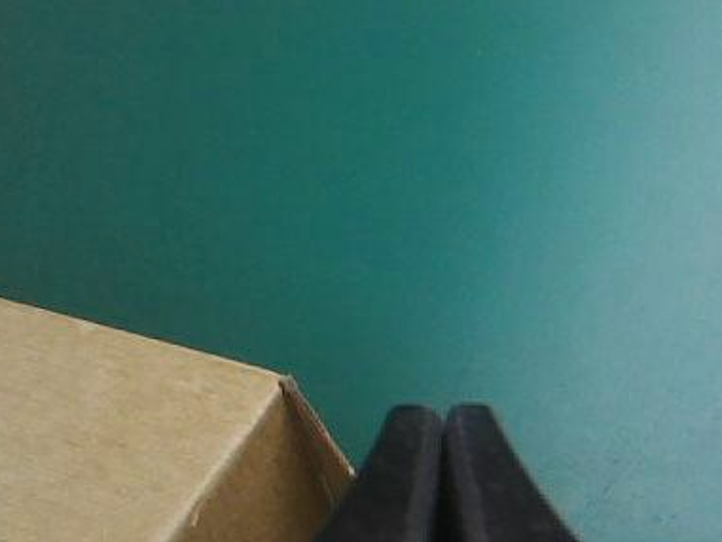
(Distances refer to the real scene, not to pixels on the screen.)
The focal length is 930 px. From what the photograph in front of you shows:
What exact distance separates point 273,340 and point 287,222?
0.216 ft

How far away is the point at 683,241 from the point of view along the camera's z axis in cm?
43.6

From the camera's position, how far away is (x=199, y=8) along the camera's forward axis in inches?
22.79

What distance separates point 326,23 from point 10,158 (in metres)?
0.203

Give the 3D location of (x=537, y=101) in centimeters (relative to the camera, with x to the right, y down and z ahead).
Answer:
(9.4, -9.0, 49.0)

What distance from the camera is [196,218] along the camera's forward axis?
518 millimetres

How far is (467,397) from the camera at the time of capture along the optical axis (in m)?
0.438

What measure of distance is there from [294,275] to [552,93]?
0.548 feet

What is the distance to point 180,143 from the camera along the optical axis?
54.2 cm

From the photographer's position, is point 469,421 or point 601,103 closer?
point 469,421

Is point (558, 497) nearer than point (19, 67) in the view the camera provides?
Yes

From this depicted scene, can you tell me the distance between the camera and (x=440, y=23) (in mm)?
528

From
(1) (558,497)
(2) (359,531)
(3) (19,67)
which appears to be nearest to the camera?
(2) (359,531)

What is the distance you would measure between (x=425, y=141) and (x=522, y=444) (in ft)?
0.563

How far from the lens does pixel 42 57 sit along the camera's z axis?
0.598 meters

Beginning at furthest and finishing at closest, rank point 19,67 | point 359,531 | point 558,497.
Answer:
point 19,67 > point 558,497 > point 359,531

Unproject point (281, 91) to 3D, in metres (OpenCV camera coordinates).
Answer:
(-0.046, -0.103, 0.538)

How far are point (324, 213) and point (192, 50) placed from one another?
14.8cm

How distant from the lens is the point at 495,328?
1.466 feet

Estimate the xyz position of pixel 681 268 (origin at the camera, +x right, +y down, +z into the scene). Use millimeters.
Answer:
(150, -1, 431)

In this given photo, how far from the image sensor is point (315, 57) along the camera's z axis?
54.1 centimetres

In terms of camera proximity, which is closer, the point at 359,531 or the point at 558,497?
the point at 359,531

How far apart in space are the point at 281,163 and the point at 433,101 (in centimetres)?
9.0
